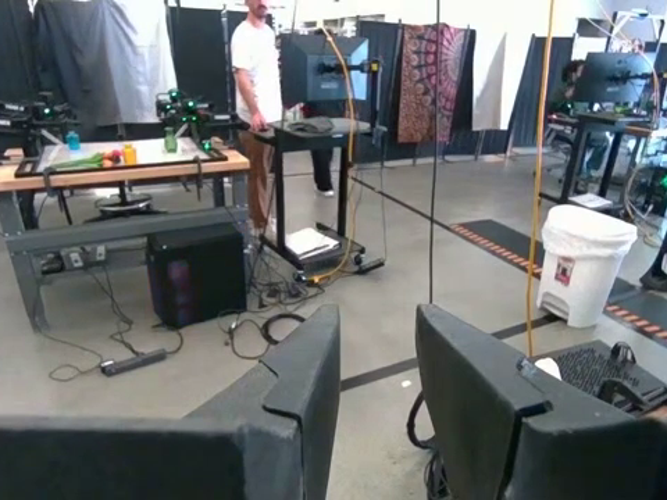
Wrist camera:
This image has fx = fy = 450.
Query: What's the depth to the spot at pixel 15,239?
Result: 221 centimetres
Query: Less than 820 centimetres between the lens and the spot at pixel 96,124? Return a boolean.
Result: True
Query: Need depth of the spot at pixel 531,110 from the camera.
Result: 619 centimetres
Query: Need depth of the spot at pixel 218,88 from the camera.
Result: 440 centimetres
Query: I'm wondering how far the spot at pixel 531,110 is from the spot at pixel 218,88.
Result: 427 centimetres
